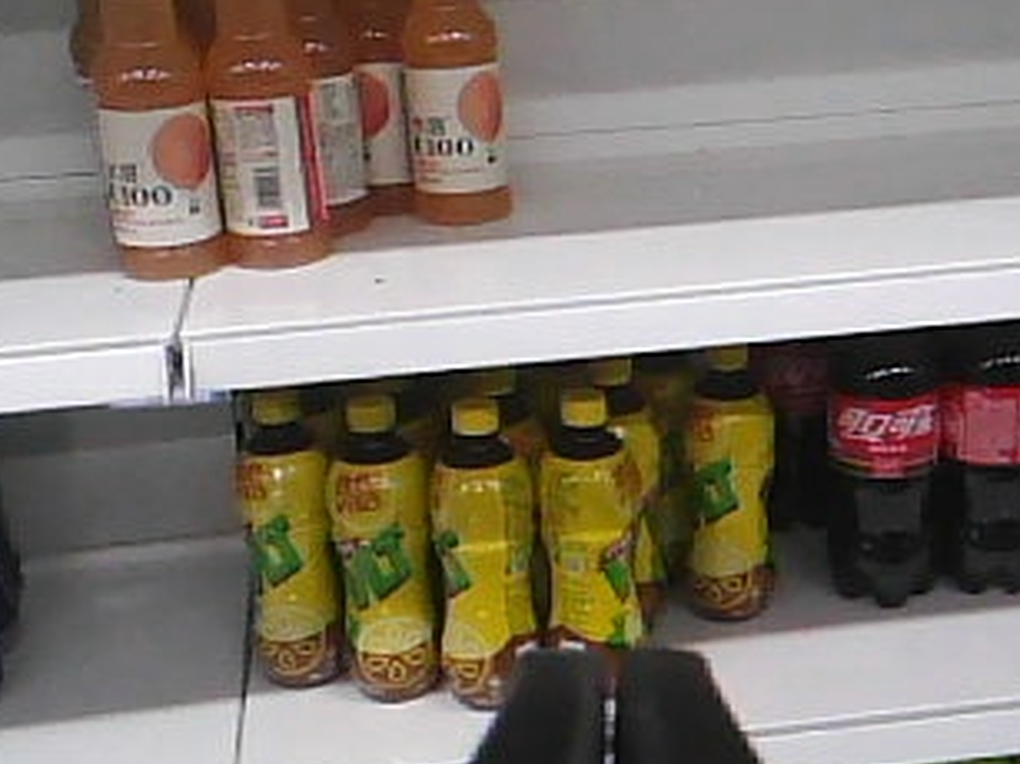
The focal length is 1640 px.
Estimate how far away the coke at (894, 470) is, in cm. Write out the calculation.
True span ≈ 6.9 cm
Endpoints: (832, 470), (931, 470)
Span in pixels = 931 - 832 = 99 px
Distance = focal length · true span / span in pixels = 1640 · 6.9 / 99 = 114.3 cm
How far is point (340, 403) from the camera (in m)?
1.078
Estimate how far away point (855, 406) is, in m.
1.134
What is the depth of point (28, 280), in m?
1.006
